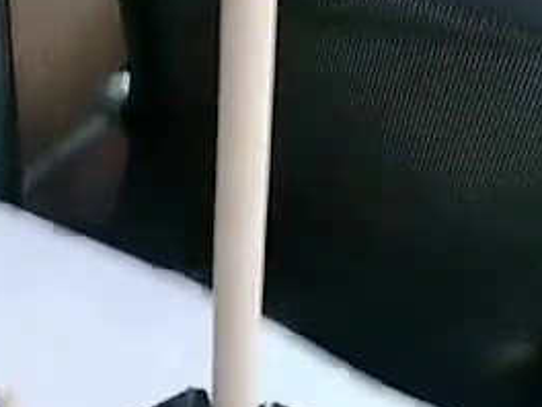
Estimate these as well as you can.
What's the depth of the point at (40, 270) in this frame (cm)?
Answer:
46 cm
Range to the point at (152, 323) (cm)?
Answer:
45 cm
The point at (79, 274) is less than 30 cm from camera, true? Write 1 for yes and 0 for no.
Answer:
0
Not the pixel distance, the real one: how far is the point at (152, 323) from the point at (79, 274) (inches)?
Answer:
2 in
